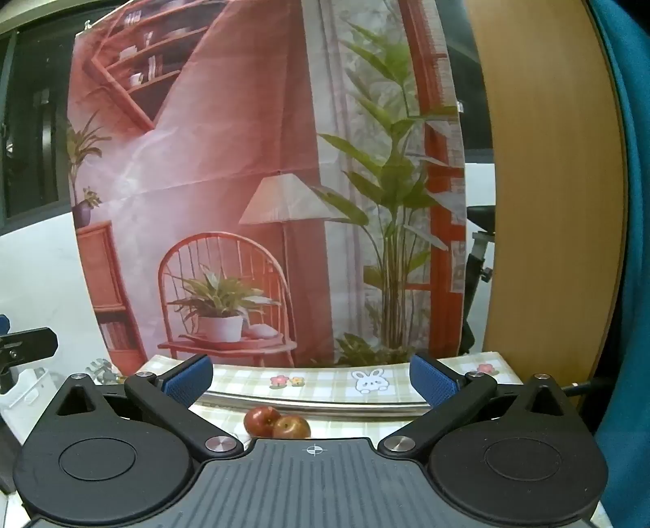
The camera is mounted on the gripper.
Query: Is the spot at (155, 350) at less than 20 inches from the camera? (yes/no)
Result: no
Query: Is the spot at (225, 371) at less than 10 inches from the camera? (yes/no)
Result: no
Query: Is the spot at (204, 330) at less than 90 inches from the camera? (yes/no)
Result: yes
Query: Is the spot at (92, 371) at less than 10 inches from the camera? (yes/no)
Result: no
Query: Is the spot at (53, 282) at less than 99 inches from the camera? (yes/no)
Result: yes
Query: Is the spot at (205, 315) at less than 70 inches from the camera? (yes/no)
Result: yes
